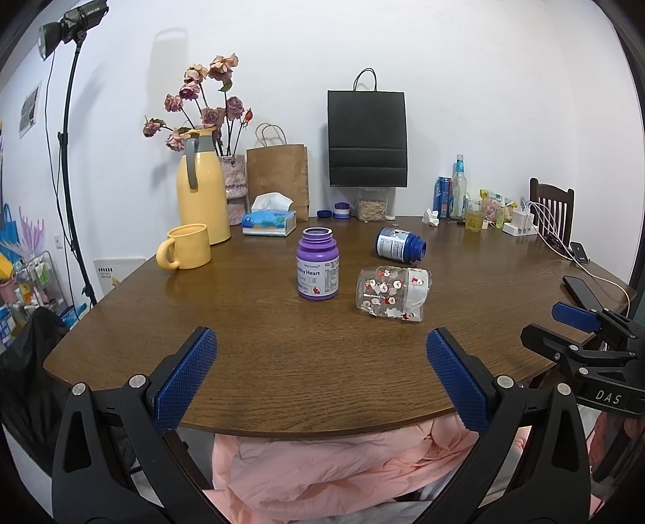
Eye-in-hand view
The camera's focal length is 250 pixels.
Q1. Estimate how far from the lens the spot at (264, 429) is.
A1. 17.2 cm

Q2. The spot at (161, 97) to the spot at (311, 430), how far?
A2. 114.2 cm

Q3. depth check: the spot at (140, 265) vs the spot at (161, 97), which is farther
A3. the spot at (140, 265)

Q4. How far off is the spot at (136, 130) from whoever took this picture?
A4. 73.2 cm

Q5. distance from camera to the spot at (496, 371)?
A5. 20.9 cm

